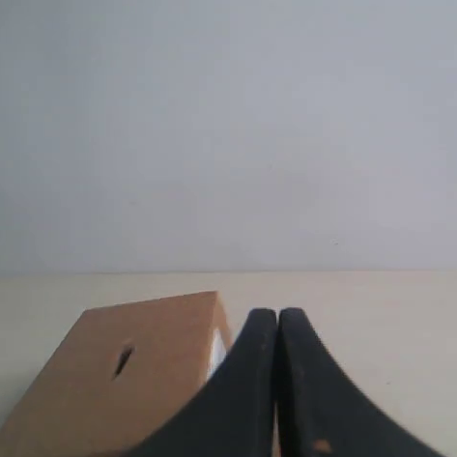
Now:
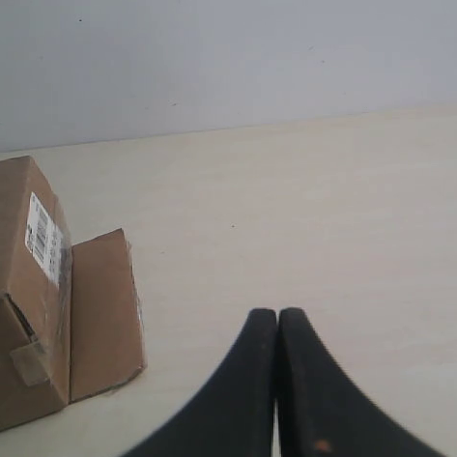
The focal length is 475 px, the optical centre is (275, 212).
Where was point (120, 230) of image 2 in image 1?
hidden
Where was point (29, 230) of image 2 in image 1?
[210, 367]
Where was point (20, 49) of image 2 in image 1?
[216, 191]
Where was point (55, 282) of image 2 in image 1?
hidden
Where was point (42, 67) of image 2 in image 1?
[230, 206]
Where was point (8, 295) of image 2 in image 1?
hidden
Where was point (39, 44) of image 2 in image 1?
[231, 188]
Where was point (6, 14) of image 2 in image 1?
[211, 163]
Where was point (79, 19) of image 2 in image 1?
[267, 170]
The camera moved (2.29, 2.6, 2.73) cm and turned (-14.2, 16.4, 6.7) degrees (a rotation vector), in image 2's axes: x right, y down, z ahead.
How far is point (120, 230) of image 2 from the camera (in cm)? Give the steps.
Same point in image 1: hidden, so can't triangulate
Depth: about 47.3 cm
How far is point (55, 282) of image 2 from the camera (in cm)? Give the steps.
Same point in image 1: hidden, so can't triangulate
Depth: about 35.2 cm
